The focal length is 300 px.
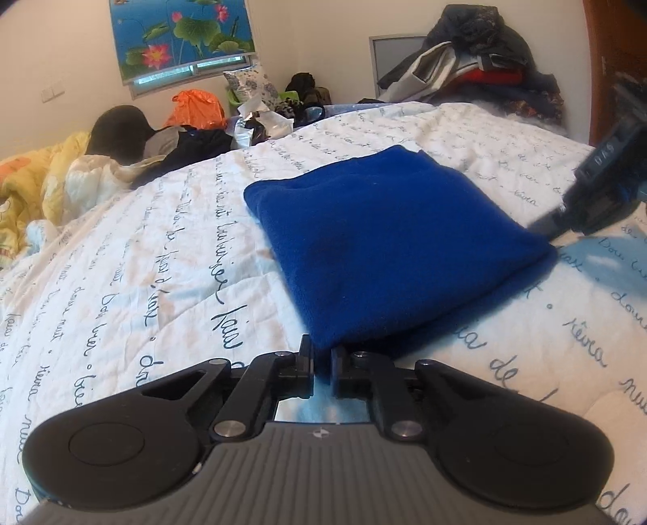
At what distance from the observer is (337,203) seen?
249 millimetres

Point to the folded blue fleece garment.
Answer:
[388,242]

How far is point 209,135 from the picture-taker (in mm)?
788

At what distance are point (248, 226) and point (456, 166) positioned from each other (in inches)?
11.64

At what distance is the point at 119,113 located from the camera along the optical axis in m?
0.76

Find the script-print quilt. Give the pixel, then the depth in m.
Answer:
(142, 263), 0.307 m

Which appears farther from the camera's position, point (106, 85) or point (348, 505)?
point (106, 85)

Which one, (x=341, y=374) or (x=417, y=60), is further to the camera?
(x=417, y=60)

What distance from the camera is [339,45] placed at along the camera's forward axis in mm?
2258

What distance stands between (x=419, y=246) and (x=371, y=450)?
0.518ft

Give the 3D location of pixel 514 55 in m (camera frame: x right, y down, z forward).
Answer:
(1.167, -1.281, 1.145)

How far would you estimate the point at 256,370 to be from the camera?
0.300 feet

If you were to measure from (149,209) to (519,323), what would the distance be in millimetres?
543

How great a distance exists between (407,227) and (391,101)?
2020 millimetres

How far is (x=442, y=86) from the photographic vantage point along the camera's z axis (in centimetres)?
139.9

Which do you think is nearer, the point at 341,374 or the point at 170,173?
the point at 341,374

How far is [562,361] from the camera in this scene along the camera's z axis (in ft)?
0.43

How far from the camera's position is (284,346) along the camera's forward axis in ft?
0.60

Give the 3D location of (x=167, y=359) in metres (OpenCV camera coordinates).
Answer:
(-0.106, 0.062, 0.186)
